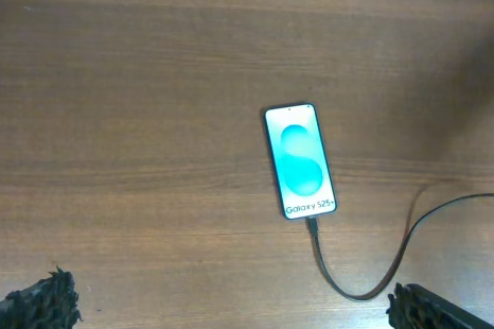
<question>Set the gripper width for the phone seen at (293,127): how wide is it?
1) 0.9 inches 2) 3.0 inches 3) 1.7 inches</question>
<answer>2</answer>
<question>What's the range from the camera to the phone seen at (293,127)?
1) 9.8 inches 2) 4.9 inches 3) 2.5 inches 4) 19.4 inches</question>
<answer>4</answer>
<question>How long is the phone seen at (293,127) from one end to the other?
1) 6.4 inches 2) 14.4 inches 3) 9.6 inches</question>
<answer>1</answer>
